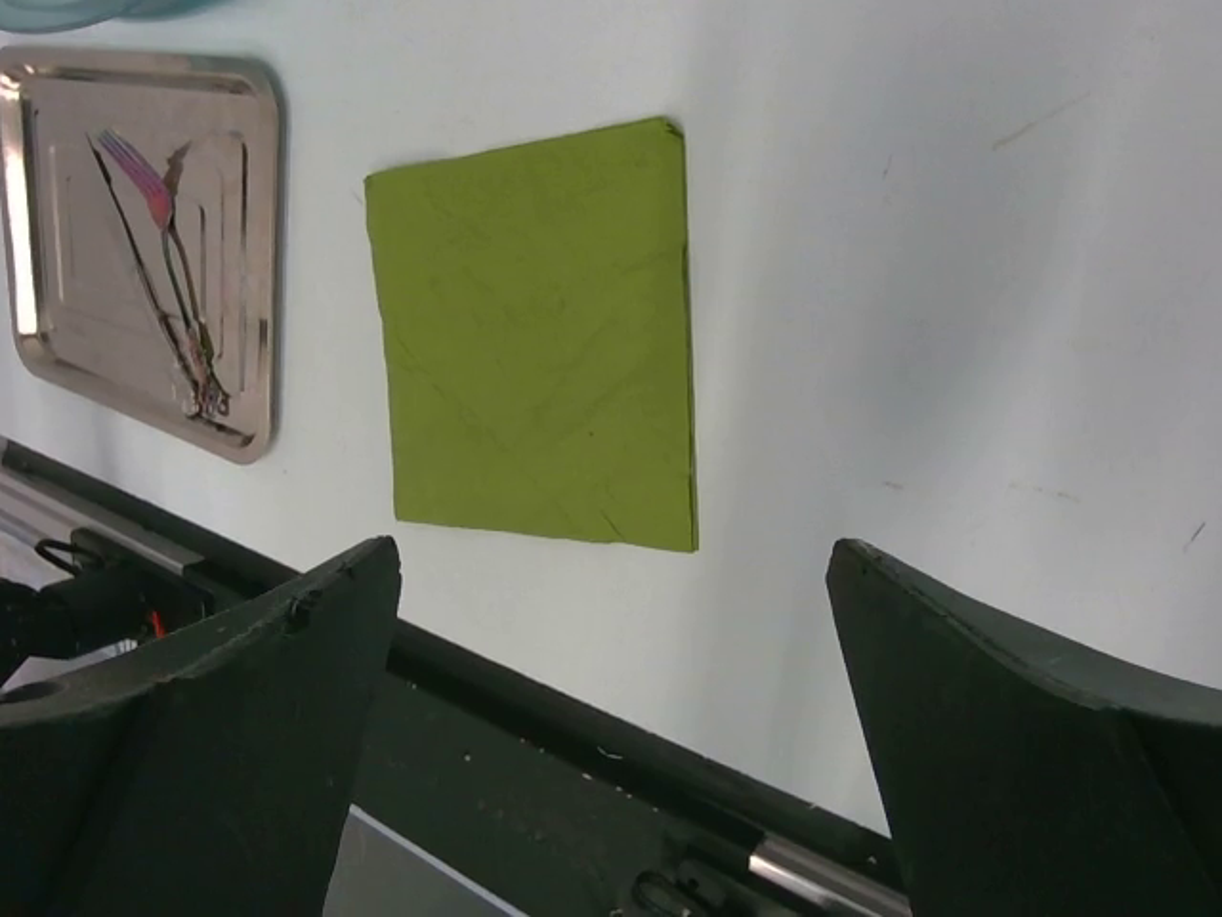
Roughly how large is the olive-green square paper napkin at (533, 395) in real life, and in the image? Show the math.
Real size: about 20.0 cm
Endpoints: (523, 143), (539, 534)
Size in the image = sqrt((539 - 523)^2 + (534 - 143)^2) = 391 px
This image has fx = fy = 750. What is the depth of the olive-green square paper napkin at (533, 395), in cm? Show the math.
Depth = focal length * real size / size in the image = 750 * 20.0 / 391 = 38.4 cm
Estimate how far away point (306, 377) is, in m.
0.48
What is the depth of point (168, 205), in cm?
52.1
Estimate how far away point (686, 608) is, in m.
0.37
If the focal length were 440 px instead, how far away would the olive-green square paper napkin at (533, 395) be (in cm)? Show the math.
Depth = focal length * real size / size in the image = 440 * 20.0 / 391 = 22.5 cm
